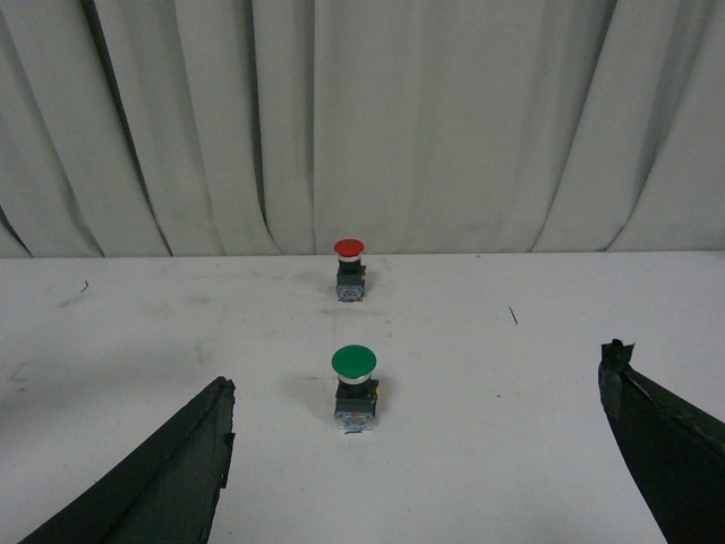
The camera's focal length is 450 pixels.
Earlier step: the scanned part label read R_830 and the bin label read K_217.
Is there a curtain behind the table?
Yes, a grey one.
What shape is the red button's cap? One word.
Round
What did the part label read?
The part label read R_830.
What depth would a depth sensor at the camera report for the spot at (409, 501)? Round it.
From the lens, the spot at (409, 501) is about 35 cm away.
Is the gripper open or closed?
It is open.
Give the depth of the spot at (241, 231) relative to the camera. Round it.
The distance between the lens and the spot at (241, 231) is 67 cm.
